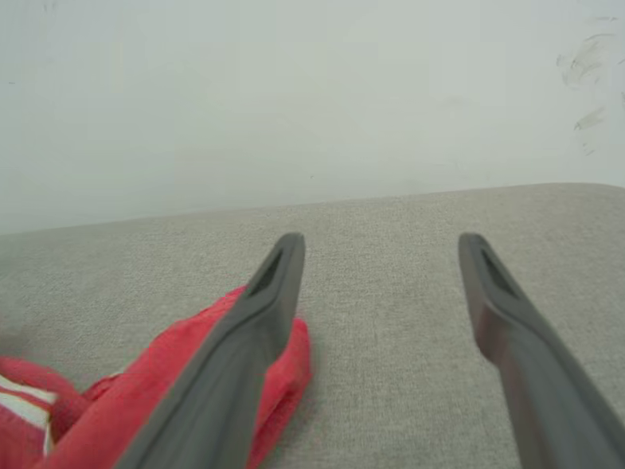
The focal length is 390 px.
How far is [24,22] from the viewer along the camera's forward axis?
0.572m

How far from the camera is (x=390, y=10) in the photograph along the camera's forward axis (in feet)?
1.638

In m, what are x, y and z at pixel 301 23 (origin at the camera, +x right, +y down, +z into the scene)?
(-0.015, -0.287, 0.524)

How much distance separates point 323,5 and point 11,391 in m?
0.510

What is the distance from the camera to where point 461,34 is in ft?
1.641

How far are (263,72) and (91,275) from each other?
0.348m

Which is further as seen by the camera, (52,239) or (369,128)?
(369,128)

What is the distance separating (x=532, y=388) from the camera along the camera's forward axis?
2.42 inches

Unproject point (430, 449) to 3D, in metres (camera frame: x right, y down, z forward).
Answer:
(0.059, 0.108, 0.189)

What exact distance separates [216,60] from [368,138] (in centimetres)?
24.2

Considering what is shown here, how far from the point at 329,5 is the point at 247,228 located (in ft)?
1.060

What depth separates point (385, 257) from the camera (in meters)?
0.327

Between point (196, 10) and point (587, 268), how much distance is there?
55.9 centimetres

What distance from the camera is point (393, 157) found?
0.601 metres

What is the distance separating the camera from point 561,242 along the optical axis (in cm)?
31.1

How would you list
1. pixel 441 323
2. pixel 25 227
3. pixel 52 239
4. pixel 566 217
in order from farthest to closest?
pixel 25 227 > pixel 52 239 > pixel 566 217 > pixel 441 323

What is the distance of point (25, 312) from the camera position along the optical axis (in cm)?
34.5

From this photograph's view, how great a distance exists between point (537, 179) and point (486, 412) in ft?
1.680

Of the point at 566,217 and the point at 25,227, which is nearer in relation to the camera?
the point at 566,217

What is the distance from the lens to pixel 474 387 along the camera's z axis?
21.1 centimetres

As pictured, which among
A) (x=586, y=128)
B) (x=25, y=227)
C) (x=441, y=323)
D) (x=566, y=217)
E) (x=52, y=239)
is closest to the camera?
(x=441, y=323)

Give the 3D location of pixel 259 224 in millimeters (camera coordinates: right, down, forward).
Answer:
(-56, -12, 431)

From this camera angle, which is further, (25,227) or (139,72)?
(25,227)
